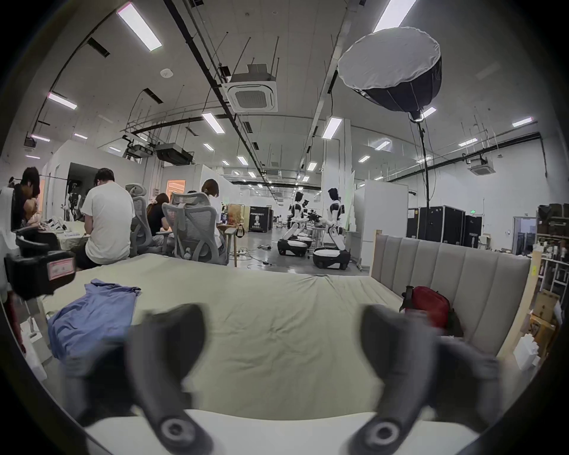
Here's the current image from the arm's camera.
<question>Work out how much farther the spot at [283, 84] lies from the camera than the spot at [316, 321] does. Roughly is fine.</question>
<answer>11 ft</answer>
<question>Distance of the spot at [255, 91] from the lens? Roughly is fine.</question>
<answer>8 ft</answer>
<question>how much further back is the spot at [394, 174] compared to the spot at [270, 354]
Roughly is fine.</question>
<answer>22 ft</answer>
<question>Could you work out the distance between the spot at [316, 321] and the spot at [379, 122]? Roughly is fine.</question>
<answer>24 ft</answer>
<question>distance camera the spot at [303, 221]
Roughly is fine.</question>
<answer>12 ft</answer>
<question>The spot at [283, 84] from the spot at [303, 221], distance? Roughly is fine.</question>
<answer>14 ft</answer>
